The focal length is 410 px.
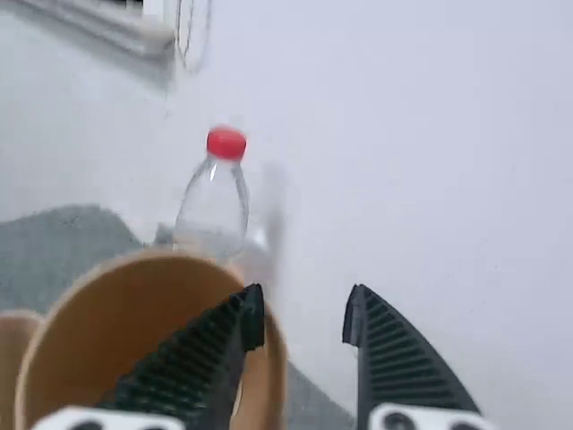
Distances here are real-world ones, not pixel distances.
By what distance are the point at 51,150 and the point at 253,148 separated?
0.38 m

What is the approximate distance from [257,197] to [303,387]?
7.75 inches

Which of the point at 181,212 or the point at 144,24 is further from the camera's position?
the point at 144,24

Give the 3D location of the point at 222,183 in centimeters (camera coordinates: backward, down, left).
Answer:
(-32.2, -2.1, 4.7)

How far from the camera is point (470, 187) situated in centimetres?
30.2

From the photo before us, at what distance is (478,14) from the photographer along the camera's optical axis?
0.902 feet

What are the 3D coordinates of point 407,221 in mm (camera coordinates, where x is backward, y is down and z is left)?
(-337, 10, -104)

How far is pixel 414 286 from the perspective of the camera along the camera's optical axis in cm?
34.6

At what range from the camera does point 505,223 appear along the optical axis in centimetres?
29.4

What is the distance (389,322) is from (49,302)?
1.352ft

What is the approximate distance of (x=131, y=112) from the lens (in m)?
0.50

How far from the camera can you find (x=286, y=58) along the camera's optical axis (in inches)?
14.45

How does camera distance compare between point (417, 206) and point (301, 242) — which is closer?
point (417, 206)

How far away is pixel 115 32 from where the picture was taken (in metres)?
0.46

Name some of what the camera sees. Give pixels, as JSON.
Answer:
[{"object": "top paper cup", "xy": [115, 340]}]

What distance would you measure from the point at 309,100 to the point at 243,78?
78mm

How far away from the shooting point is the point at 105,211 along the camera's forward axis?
1.852ft
